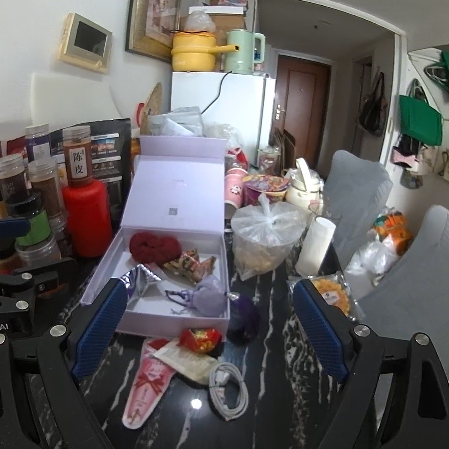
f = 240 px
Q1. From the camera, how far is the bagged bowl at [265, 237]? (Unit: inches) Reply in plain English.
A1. From the lens, the bagged bowl at [265, 237] is about 16.9 in away.

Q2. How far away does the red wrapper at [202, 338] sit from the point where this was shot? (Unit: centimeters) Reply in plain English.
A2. Seen from the camera, the red wrapper at [202, 338] lies at a depth of 28.6 cm.

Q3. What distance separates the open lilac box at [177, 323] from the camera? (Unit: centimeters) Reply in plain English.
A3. Measured from the camera, the open lilac box at [177, 323] is 30.5 cm away.

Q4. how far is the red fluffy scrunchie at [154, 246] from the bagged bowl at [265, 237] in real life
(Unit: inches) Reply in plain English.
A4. The estimated distance from the red fluffy scrunchie at [154, 246] to the bagged bowl at [265, 237] is 8.4 in.

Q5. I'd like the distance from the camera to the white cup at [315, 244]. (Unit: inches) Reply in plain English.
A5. The white cup at [315, 244] lies at roughly 16.8 in from the camera.

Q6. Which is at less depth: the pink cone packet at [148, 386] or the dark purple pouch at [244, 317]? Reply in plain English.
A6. Looking at the pink cone packet at [148, 386] and the dark purple pouch at [244, 317], what sits nearer the lens is the pink cone packet.

